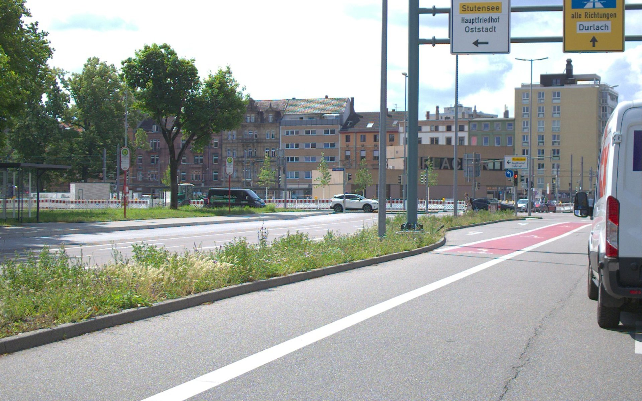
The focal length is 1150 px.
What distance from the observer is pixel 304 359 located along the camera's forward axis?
9.77 metres

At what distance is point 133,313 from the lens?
461 inches

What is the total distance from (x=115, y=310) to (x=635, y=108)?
571cm

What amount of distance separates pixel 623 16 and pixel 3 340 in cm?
2681

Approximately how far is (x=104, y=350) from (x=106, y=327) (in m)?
1.26

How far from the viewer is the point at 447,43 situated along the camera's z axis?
3395 centimetres

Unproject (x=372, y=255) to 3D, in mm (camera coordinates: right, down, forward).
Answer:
(1049, 1145, 22229)

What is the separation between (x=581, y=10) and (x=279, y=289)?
2041cm

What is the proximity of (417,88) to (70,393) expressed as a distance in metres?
27.0

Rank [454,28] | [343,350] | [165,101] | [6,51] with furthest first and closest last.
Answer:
[165,101] > [6,51] > [454,28] > [343,350]

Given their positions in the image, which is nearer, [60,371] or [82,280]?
[60,371]

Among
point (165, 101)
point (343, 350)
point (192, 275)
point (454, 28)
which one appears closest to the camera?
point (343, 350)

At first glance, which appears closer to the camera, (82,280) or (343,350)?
(343,350)

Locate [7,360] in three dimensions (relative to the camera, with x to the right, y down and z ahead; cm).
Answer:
(-248, 130, 912)

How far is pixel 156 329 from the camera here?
36.6 feet

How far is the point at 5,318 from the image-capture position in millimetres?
10084

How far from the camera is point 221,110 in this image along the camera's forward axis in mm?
74809

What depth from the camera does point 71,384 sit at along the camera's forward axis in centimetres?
824

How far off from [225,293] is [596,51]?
22067 mm

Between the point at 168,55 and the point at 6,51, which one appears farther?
the point at 168,55

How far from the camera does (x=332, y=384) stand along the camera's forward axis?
28.1ft

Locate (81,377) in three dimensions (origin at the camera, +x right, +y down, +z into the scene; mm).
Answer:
(-1759, 1336, 8484)

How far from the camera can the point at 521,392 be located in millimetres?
8567
